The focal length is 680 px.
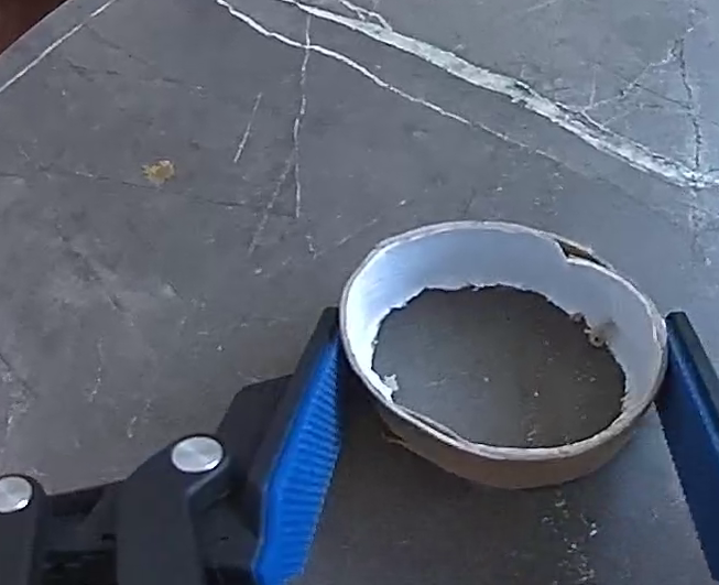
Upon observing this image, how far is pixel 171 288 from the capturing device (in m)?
0.14

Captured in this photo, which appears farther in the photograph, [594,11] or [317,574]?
[594,11]

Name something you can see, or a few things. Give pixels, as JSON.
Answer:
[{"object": "cardboard ring", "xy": [504, 378]}]

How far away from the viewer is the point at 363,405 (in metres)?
0.13

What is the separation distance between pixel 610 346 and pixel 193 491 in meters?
0.08

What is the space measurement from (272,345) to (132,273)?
1.48 inches

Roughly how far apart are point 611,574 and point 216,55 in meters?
0.16

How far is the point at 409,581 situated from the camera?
11.5 centimetres

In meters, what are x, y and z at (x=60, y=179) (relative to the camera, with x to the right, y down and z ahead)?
(-0.078, -0.025, 0.161)

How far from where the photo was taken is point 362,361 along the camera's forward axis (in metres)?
0.12

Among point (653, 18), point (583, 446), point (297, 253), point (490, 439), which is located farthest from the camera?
point (653, 18)

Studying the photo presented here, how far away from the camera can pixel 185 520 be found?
2.93 inches

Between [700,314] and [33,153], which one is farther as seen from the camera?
[33,153]

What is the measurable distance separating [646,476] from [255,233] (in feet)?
0.31

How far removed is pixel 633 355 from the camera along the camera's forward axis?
0.385 feet

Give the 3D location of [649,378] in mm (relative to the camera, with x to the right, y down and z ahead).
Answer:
(48, 16, 108)

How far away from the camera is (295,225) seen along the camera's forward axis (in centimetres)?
14.9

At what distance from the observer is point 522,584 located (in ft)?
0.37
